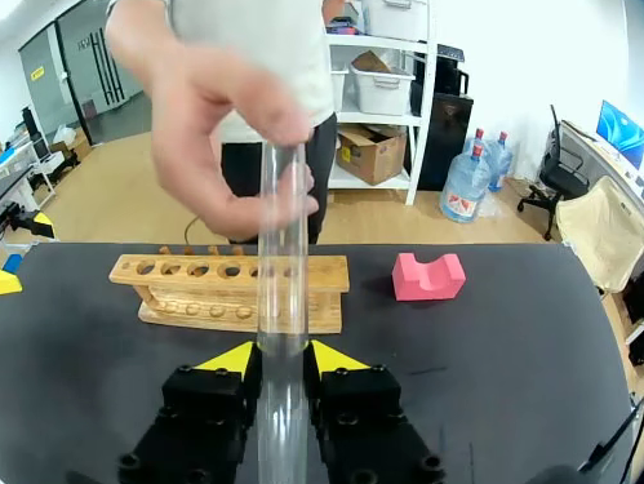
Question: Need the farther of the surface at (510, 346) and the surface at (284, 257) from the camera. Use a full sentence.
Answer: Of the surface at (510, 346) and the surface at (284, 257), the more distant from the viewpoint is the surface at (510, 346).

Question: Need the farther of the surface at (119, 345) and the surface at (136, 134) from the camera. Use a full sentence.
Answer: Of the surface at (119, 345) and the surface at (136, 134), the more distant from the viewpoint is the surface at (136, 134).

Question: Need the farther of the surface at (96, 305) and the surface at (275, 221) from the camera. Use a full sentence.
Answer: Of the surface at (96, 305) and the surface at (275, 221), the more distant from the viewpoint is the surface at (96, 305).

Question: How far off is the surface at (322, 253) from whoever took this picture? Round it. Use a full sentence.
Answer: In this image, the depth of the surface at (322, 253) is roughly 36cm.

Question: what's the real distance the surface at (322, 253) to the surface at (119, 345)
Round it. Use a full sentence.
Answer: The distance of the surface at (322, 253) from the surface at (119, 345) is about 29cm.

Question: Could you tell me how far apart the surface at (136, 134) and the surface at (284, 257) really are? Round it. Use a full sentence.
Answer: The surface at (136, 134) and the surface at (284, 257) are 399cm apart.

